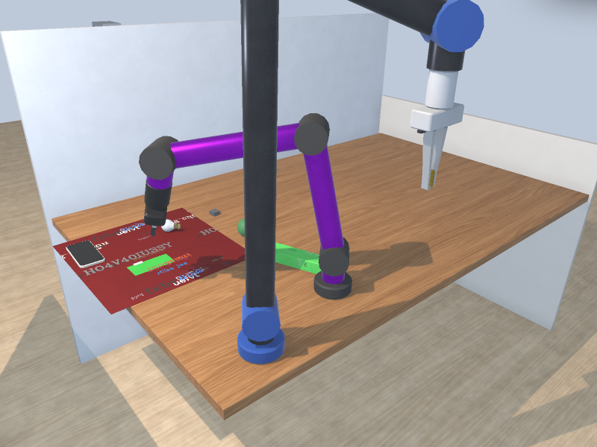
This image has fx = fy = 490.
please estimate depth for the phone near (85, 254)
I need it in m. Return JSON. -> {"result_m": 1.40}
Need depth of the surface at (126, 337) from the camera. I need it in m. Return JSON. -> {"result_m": 2.02}
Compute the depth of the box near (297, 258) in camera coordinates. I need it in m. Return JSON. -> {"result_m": 1.35}
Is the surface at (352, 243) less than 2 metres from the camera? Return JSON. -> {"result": true}
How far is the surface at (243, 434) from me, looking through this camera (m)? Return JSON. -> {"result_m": 1.64}
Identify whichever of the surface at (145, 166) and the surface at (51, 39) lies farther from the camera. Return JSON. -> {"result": "surface at (51, 39)"}
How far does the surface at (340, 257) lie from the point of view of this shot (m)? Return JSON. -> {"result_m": 1.19}
